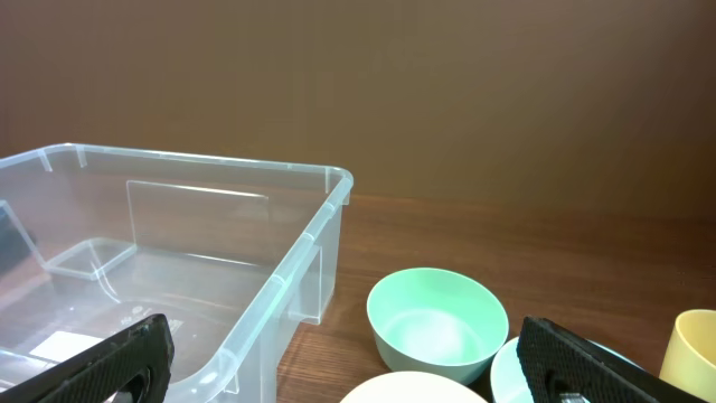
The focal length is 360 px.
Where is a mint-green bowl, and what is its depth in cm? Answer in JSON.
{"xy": [436, 314], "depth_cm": 36.3}
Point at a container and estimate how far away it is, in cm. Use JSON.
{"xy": [190, 236], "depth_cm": 44.8}
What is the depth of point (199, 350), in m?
0.32
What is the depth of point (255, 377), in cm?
22.8
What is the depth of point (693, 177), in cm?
55.3
